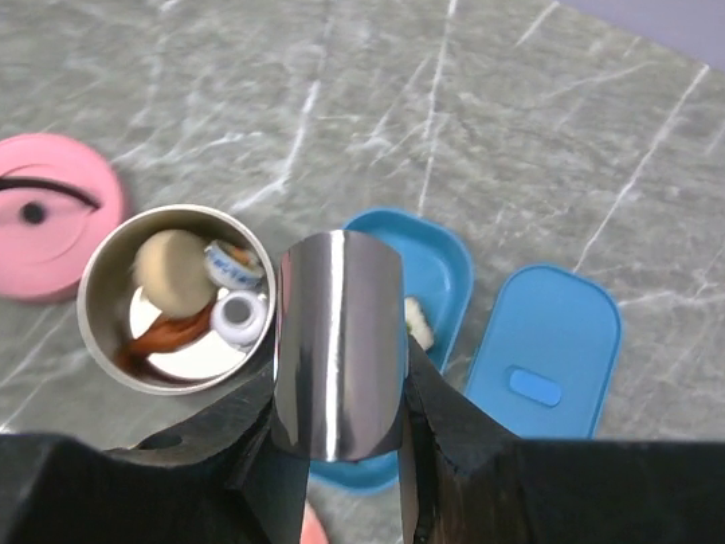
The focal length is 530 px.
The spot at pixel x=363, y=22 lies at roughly 45.4 cm from the camera.
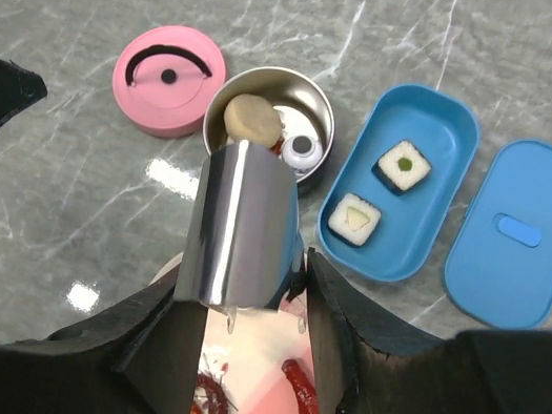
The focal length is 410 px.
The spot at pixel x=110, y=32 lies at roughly 47.4 cm from the camera.
